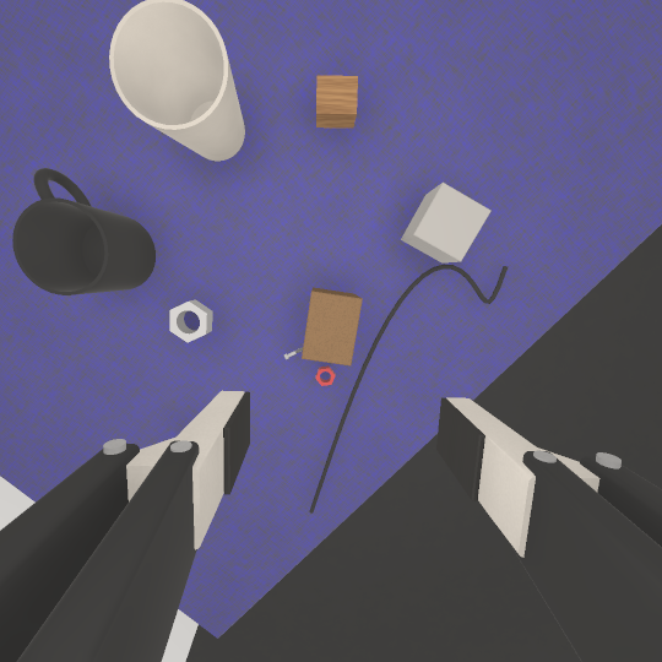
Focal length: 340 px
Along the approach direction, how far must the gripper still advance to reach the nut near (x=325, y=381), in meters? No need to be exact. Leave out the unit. 0.25
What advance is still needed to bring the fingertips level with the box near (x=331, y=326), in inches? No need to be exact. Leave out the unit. 7
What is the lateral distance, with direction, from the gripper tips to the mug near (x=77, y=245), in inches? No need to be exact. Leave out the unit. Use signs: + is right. -10
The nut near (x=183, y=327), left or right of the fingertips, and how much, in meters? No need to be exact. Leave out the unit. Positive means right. -0.15
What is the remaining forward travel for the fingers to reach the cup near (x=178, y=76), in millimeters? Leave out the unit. 206
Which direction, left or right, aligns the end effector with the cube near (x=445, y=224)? right
